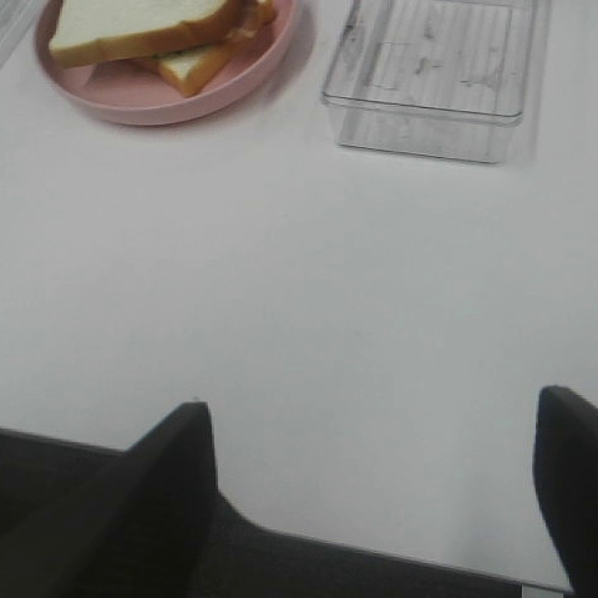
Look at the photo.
Advance the TCP 200 millimeters along its approach direction: would it remain short of the bread at x=96, y=30? True or false? -> true
Side of the bread at x=96, y=30 with respect to the end effector: left or right? -> For the bread at x=96, y=30, it's left.
How big a vertical shift, in the gripper's own frame, aims the gripper at the bread at x=96, y=30? -> Roughly 76 millimeters up.
